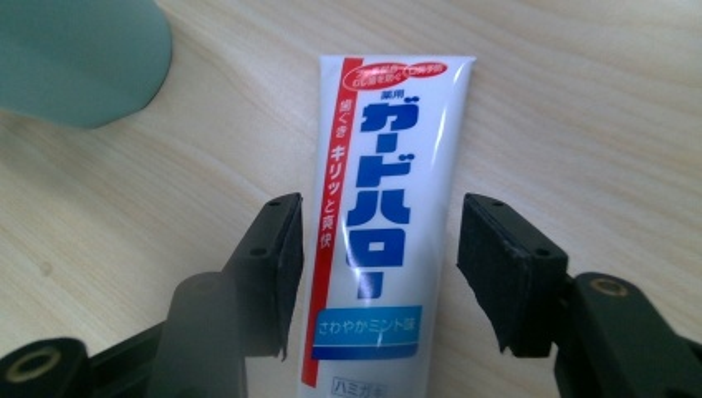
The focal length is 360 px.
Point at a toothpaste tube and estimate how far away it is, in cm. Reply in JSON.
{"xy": [393, 97], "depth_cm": 13.0}
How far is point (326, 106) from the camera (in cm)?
13.4
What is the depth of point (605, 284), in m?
0.07
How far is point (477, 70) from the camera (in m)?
0.15
